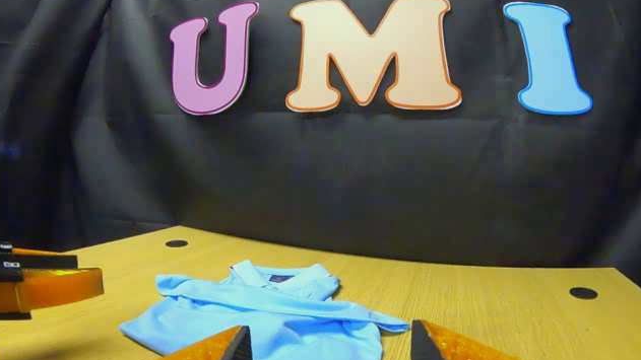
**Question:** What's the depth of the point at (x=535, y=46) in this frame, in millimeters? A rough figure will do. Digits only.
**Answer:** 524

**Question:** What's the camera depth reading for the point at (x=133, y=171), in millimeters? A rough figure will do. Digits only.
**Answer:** 865

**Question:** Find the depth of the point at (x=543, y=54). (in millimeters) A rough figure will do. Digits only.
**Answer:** 519

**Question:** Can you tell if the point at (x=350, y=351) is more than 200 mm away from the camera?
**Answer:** Yes

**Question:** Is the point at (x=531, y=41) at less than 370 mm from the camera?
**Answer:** No

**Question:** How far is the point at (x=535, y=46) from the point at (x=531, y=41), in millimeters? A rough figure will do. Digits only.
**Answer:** 16

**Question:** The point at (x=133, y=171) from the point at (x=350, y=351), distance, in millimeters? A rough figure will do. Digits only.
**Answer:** 846

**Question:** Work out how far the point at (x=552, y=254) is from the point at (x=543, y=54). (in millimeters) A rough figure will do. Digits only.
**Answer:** 490

